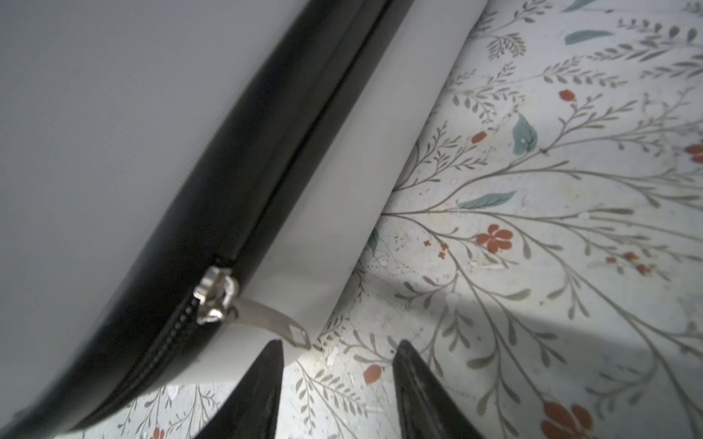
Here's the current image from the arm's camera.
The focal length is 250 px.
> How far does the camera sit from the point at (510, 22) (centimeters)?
19.5cm
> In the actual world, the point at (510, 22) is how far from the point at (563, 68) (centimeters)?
6.8cm
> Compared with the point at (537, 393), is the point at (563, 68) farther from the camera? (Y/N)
Y
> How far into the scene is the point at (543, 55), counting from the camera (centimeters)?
16.7cm
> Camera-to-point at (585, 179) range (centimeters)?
12.4cm
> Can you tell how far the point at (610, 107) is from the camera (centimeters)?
13.3cm
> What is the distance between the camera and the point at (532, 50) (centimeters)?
17.3cm
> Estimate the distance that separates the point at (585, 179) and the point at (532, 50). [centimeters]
10.5cm
